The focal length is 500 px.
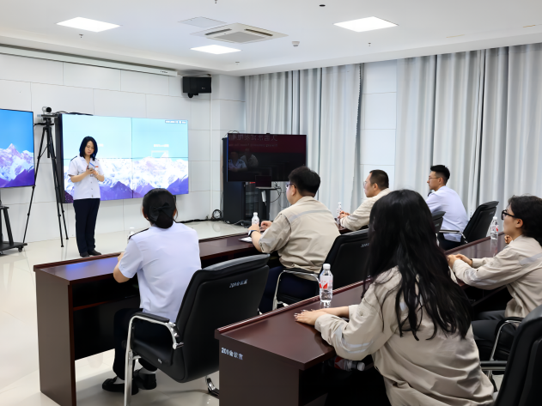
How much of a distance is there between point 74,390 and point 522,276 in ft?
7.96

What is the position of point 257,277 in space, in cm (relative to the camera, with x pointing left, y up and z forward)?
(7, -36, 246)

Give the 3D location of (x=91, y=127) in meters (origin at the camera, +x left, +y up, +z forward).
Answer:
(2.65, 1.12, 7.50)

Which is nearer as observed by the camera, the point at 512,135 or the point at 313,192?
the point at 313,192

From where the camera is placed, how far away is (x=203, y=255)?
10.9 feet

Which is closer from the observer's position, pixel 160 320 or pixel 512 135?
pixel 160 320

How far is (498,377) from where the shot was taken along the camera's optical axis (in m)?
3.29

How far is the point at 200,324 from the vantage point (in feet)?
7.58

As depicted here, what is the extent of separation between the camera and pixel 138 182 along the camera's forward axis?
8185 millimetres

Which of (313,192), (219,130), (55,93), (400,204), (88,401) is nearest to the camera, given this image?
(400,204)

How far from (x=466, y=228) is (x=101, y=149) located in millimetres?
5373

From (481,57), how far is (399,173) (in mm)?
1913

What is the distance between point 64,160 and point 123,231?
1.65m

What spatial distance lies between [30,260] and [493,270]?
5.47m

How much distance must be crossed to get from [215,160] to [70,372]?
272 inches

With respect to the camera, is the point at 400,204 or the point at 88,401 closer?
the point at 400,204

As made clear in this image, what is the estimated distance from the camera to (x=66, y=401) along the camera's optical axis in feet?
9.16

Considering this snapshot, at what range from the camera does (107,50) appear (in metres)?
7.30

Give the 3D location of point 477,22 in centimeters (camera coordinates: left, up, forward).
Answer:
(-227, 199, 551)

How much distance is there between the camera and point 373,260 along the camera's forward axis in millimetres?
1712

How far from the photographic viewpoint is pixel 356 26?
5.85 metres

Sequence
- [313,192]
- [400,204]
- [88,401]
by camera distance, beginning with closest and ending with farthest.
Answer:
[400,204], [88,401], [313,192]

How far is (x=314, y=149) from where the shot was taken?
338 inches
